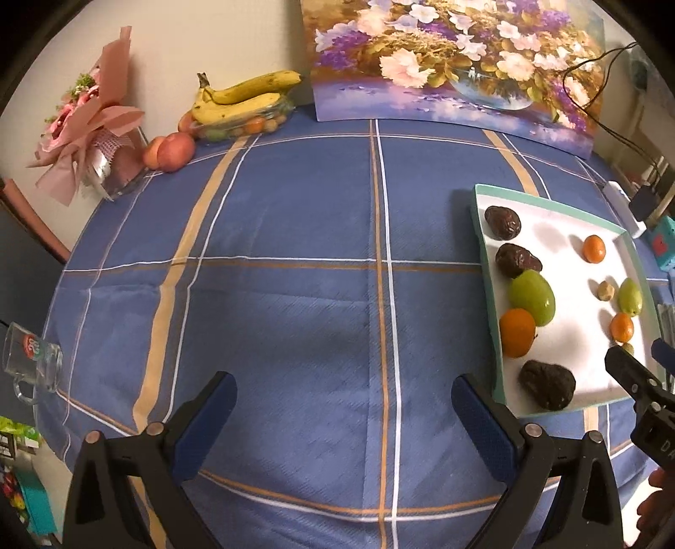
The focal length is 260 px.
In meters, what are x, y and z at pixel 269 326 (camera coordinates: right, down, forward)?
(-0.062, 0.025, 0.216)

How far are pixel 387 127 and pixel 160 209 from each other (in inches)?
14.79

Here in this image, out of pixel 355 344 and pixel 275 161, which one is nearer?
pixel 355 344

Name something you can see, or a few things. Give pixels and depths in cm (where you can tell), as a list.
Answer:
- glass mug [32,363]
- pink bouquet [85,127]
- dish [234,131]: 36.6 cm

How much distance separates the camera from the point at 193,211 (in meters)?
0.29

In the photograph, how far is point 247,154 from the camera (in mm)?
340

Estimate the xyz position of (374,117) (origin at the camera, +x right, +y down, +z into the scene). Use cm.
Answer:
(5.6, -30.0, 35.8)

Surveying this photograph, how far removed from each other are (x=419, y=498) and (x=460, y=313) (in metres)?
0.15

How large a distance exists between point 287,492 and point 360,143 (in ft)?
1.33

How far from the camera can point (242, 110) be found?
323 mm

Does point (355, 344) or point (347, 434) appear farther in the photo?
point (355, 344)

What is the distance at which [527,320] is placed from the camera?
0.16 m

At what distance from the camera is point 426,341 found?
198 millimetres

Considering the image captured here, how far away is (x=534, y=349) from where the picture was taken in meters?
0.18

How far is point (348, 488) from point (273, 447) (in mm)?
65

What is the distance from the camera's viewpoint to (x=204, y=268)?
0.25m

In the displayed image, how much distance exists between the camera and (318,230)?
0.842 ft

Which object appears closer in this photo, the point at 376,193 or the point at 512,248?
the point at 512,248
